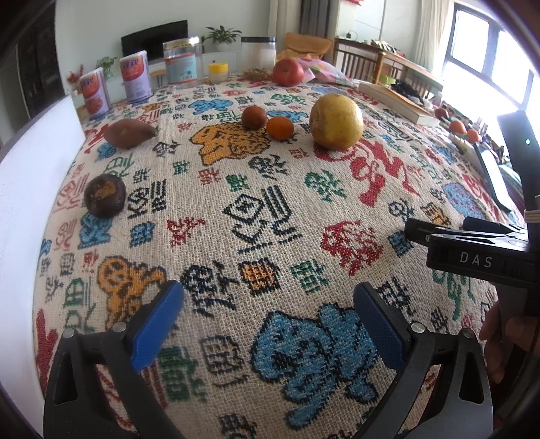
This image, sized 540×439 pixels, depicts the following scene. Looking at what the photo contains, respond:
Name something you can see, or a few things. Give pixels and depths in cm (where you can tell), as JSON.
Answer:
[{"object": "sweet potato", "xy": [128, 133], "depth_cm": 19.5}, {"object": "big yellow pear", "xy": [336, 121], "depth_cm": 17.5}, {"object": "white board", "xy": [30, 189]}, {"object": "brown round fruit", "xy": [254, 117], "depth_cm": 22.2}, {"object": "red apple", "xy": [288, 72], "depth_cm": 34.7}, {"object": "dark mangosteen", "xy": [105, 195], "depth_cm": 13.4}]

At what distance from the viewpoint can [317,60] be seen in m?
0.423

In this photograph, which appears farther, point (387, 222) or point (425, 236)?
point (387, 222)

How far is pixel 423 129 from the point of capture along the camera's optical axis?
325 mm

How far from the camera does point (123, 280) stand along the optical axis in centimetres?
11.3

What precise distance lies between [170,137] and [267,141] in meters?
0.122

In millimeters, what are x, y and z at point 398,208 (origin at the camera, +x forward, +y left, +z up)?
(167, -122, 14)

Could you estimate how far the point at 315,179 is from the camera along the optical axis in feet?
0.599

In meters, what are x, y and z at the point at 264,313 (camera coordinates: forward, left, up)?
(0.109, 0.001, -0.050)

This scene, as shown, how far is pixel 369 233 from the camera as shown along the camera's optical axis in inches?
5.78

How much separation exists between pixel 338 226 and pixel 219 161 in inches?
4.87

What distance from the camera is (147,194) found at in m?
0.163

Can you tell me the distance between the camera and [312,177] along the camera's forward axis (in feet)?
0.604

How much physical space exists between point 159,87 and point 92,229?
467 millimetres

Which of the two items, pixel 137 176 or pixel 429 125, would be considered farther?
pixel 429 125

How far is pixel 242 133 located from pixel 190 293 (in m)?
0.191

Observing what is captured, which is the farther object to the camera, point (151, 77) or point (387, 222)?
point (151, 77)

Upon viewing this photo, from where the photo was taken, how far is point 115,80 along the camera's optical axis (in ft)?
5.195
